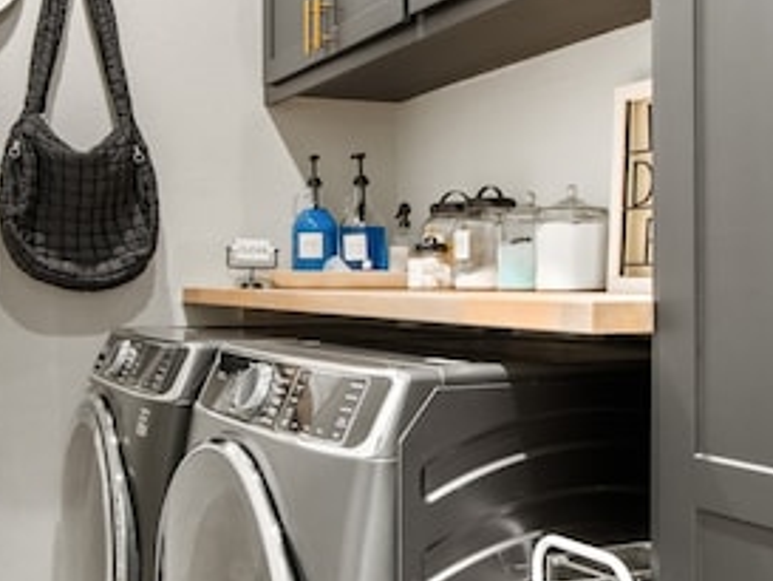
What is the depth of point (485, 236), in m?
2.385
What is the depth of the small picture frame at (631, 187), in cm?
207.0
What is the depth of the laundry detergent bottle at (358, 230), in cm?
297.9
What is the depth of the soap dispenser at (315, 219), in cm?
302.7
